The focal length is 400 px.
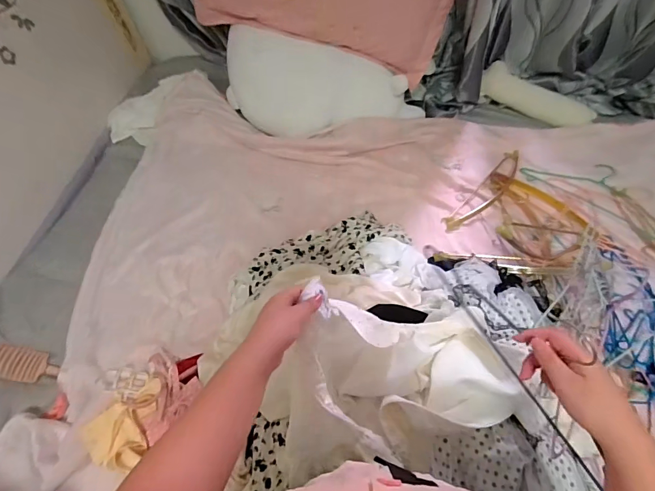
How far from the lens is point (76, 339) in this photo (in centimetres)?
93.8

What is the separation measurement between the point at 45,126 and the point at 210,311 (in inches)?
28.02

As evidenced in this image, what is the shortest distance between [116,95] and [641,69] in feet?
5.469

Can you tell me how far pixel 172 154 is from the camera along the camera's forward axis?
3.955 feet

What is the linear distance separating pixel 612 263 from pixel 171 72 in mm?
1449

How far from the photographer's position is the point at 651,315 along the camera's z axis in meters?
0.899

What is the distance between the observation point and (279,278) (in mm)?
880

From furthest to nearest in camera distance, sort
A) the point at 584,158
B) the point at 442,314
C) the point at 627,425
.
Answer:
the point at 584,158, the point at 442,314, the point at 627,425

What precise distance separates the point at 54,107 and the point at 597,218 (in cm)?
154.1

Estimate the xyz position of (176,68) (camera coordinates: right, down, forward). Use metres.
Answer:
(-0.522, -0.613, 1.378)

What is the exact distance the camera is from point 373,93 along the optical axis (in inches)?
49.57

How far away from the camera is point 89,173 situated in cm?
123.5

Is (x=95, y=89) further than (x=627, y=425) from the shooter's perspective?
Yes

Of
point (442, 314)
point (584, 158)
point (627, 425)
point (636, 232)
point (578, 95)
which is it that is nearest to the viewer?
point (627, 425)

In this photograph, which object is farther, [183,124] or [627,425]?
[183,124]

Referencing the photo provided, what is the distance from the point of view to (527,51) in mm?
1280

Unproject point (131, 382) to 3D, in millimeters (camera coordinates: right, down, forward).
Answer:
(-425, 297, 864)

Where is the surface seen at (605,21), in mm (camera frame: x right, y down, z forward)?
(779, -627, 1117)

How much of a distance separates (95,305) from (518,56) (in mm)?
1462

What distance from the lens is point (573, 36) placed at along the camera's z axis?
110.9cm

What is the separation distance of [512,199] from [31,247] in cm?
132.1

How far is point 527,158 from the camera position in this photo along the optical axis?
1185mm
